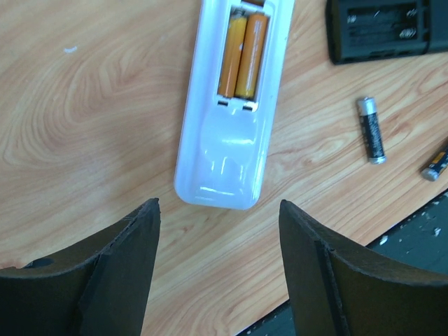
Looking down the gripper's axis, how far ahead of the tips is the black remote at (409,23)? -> 0.108 meters.
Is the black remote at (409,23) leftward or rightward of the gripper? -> Right.
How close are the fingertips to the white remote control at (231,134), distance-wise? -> 0.045 meters.
